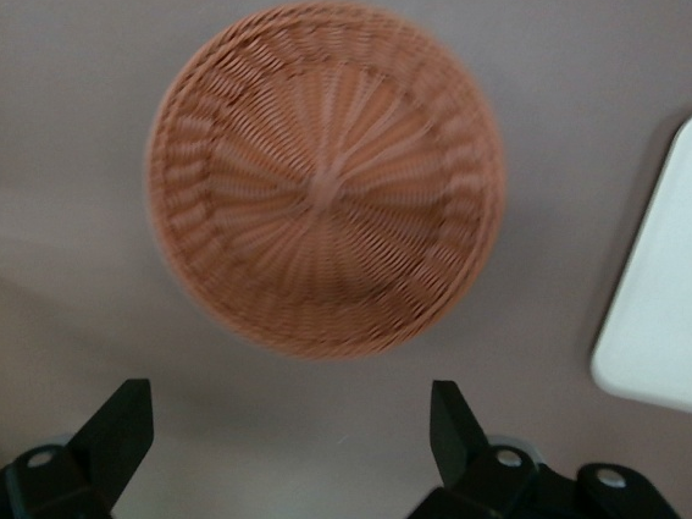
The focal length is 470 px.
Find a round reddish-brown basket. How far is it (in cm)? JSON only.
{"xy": [325, 161], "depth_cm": 42.2}
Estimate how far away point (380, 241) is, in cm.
43.3
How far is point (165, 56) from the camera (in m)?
0.43
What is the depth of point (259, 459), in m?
0.53
